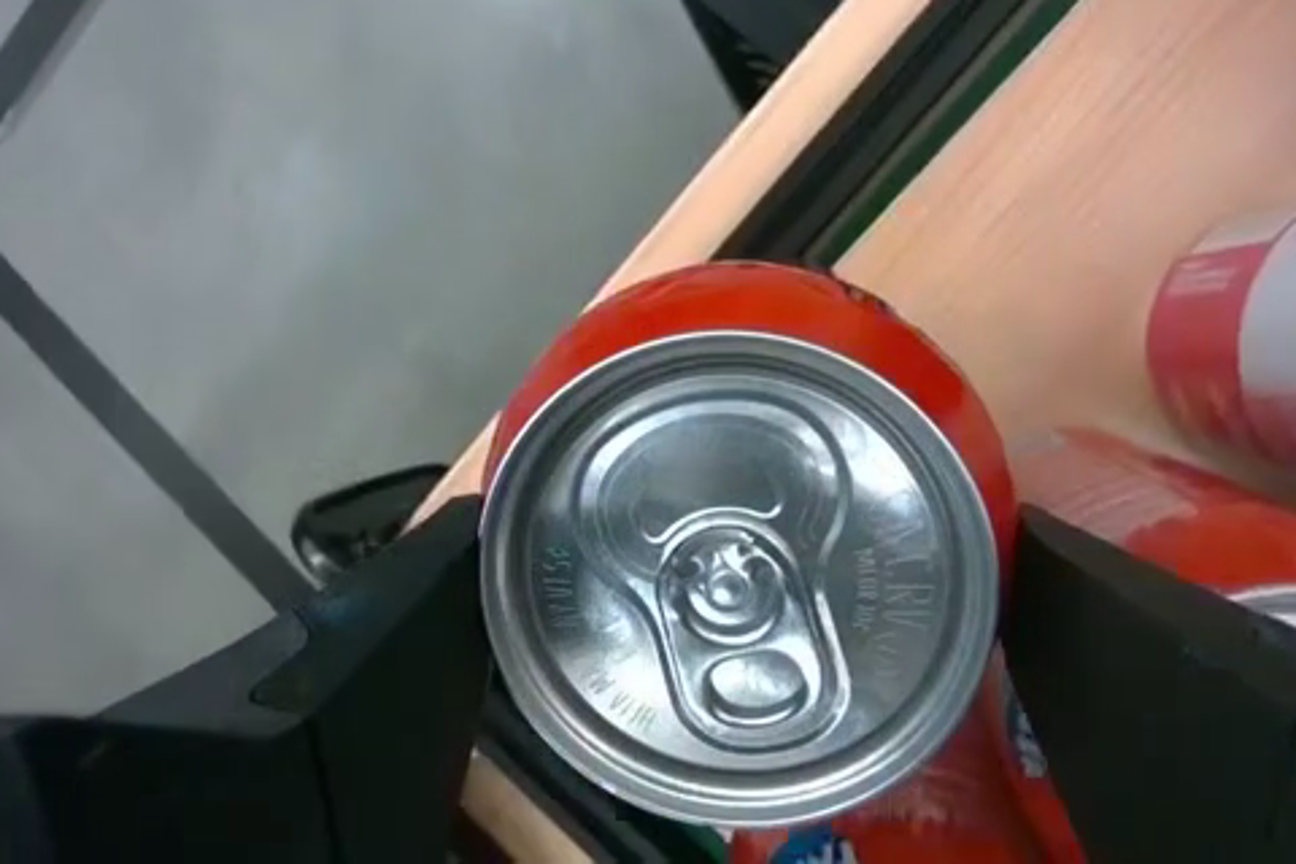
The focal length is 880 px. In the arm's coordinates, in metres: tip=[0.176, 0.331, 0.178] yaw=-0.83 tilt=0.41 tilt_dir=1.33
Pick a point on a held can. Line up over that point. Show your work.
Held can: pixel (741, 571)
Spot straight below the gripper: (747, 538)
Error right in the image ~ 0.003 m
Error up in the image ~ 0.002 m
Image right, in the arm's axes = (cos(yaw), sin(yaw)) = (cos(-0.83), sin(-0.83)) = (0.675, -0.738)
Image up, in the arm's axes = (-sin(yaw), cos(yaw)) = (0.738, 0.675)
Move = error right * image right + error up * image up = 0.003 * (0.675, -0.738) + 0.002 * (0.738, 0.675) = (0.004, -0.001) m
Target = tip + move = (0.176, 0.331) + (0.004, -0.001) = (0.180, 0.330) m
Distance to move = sqrt(0.004**2 + (-0.001)**2) = 0.004 m
Lined up before moving (within 0.02 m)? 0.004 < 0.02, so yes
